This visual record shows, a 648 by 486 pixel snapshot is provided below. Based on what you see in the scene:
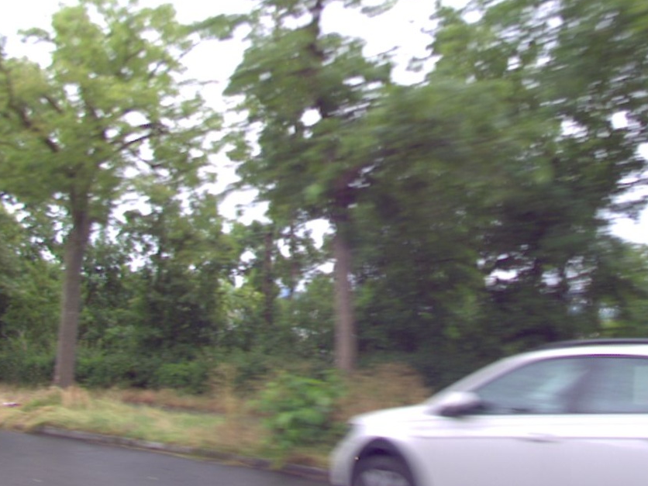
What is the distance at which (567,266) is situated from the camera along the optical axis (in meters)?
13.9

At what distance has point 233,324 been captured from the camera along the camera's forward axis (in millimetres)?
26020

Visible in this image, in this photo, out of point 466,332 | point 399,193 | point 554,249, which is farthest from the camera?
point 466,332

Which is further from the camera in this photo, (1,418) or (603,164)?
(1,418)

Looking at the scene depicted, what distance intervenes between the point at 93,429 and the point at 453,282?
22.4 ft

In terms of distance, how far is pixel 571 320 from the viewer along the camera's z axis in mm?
12340

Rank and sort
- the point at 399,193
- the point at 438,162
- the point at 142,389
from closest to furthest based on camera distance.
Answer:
the point at 438,162 < the point at 399,193 < the point at 142,389

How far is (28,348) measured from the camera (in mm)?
28524

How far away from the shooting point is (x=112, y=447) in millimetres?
12011

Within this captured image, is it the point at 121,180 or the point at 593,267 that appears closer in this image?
the point at 593,267

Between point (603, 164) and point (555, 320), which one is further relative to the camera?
point (603, 164)

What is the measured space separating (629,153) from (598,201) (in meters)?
1.41

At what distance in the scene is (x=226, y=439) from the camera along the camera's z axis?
10.8 meters

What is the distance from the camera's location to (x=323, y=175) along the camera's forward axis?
408 inches

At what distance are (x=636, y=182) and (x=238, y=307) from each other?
52.6 ft

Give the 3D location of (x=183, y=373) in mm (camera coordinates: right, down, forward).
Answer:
(-3465, 3146, 19235)

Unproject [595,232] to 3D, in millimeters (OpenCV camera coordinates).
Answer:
(3945, -138, 11050)

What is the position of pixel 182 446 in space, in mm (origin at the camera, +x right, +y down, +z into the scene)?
(-1983, 2803, 10856)

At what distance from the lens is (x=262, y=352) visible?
2105 centimetres

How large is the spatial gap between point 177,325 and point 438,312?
1064 cm

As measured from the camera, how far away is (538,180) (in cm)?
1063

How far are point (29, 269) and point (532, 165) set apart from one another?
19.6 meters

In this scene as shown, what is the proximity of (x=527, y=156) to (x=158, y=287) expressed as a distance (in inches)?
542
